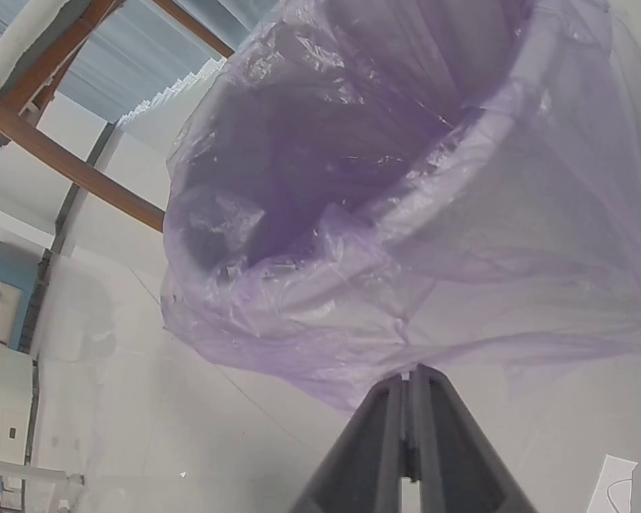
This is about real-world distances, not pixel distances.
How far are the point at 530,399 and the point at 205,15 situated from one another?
1130 millimetres

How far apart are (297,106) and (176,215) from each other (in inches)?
4.12

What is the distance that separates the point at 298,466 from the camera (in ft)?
1.236

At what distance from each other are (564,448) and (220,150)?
1.004ft

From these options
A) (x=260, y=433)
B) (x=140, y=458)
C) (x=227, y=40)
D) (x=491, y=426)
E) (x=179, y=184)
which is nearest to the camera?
(x=179, y=184)

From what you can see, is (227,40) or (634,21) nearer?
(634,21)

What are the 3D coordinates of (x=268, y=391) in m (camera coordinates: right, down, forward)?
(-0.069, 0.170, 0.447)

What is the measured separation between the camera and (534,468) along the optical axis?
0.209 metres

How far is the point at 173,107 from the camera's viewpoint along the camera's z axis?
1402 millimetres

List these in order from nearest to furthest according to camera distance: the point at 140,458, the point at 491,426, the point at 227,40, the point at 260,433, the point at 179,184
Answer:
the point at 179,184 < the point at 491,426 < the point at 260,433 < the point at 140,458 < the point at 227,40

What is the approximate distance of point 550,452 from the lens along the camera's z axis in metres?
0.204

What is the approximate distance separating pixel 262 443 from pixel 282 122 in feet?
1.255

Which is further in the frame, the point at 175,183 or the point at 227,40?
the point at 227,40

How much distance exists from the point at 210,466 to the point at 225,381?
0.423ft

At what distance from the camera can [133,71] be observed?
1.543 meters

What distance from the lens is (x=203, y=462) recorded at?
20.10 inches

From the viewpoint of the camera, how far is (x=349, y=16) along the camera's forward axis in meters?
0.194

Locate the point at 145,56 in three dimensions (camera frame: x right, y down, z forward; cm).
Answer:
(-80.0, -81.0, 133.6)

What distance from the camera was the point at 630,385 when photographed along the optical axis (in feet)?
0.576

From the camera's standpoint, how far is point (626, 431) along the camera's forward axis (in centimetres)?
16.9

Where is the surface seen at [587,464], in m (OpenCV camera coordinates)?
(0.173, 0.155, 0.183)

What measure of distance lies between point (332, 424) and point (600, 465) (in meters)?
0.253

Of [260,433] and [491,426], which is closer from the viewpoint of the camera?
[491,426]
